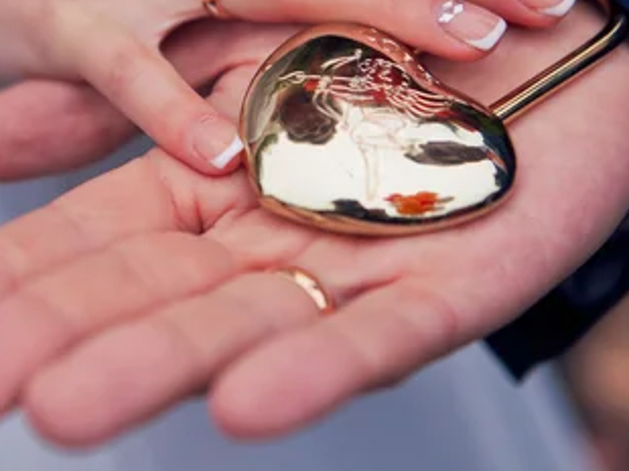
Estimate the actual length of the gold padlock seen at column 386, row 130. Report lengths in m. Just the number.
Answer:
0.081
